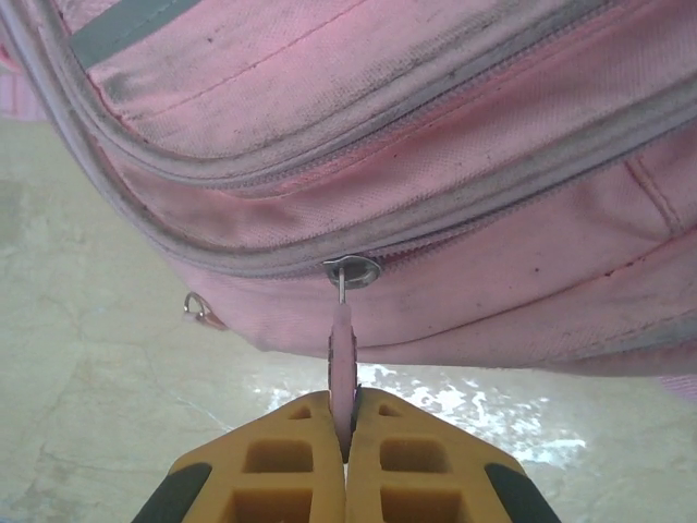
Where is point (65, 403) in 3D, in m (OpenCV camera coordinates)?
(-0.168, 0.085, 0.249)

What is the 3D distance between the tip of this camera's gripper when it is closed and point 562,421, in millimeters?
120

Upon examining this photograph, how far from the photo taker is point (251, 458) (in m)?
0.068

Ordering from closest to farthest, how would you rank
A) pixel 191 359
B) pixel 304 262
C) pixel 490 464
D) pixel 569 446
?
pixel 490 464 → pixel 304 262 → pixel 569 446 → pixel 191 359

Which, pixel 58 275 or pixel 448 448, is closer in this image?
pixel 448 448

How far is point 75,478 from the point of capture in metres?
0.250

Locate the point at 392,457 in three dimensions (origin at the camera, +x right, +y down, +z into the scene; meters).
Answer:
(0.007, 0.034, 0.073)

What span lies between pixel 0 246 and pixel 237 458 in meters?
0.275

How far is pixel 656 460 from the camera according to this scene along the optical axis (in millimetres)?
164

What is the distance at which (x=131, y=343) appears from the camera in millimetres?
232

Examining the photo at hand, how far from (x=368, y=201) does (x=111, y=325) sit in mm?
190

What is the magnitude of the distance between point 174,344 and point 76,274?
0.074 m

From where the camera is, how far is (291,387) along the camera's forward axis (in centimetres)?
20.6

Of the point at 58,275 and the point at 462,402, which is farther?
the point at 58,275

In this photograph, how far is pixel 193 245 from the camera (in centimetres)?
13.6

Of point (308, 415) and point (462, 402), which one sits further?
point (462, 402)

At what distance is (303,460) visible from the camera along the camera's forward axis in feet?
0.236

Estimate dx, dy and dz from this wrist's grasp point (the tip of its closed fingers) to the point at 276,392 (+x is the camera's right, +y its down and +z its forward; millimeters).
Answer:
(-37, 29, 115)

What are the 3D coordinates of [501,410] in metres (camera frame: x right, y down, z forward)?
(0.064, 0.063, 0.179)

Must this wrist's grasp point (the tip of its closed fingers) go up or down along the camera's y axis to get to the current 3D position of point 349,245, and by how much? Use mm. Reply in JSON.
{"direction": "up", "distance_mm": 40}

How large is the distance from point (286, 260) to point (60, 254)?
0.189 metres

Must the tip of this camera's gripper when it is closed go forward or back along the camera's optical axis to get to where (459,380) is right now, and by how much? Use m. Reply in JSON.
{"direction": "forward", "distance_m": 0.089}

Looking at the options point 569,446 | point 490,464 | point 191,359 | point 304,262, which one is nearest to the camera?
point 490,464

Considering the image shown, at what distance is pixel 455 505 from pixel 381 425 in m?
0.019

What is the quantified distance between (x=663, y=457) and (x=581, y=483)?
0.032 meters

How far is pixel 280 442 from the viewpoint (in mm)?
72

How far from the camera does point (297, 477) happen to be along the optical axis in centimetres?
6.0
